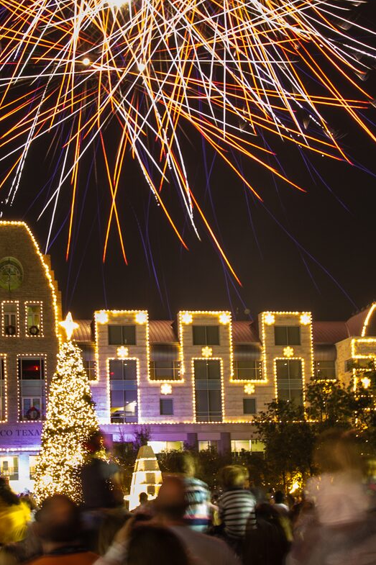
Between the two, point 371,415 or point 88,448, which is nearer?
point 88,448

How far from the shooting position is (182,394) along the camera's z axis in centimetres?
5819

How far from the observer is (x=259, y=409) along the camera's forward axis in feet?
194

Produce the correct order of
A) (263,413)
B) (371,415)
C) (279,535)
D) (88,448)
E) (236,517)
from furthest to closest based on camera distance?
(263,413)
(371,415)
(88,448)
(236,517)
(279,535)

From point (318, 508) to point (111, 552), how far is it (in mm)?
1592

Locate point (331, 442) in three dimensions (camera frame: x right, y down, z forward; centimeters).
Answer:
(72, 80, 630)

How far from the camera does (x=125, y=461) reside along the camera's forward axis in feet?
164

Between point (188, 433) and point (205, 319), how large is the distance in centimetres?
541

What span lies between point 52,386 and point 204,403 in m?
11.0

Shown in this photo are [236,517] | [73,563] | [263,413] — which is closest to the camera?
[73,563]

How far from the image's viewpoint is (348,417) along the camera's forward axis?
4178 cm

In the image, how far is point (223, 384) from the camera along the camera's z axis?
193ft

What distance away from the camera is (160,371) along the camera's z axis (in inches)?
2287

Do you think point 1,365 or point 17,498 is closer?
point 17,498

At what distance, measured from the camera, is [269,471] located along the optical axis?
48436 mm

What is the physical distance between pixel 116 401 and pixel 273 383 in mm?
7783

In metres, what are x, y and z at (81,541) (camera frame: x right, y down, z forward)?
(-0.48, 1.16, 5.60)

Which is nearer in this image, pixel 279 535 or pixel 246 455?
pixel 279 535

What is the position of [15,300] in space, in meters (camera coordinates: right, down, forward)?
(-7.66, 0.80, 54.19)

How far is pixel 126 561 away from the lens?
4497 millimetres

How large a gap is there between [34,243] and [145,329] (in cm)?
690

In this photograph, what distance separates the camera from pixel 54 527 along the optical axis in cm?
551

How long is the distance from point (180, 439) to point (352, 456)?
5204 centimetres
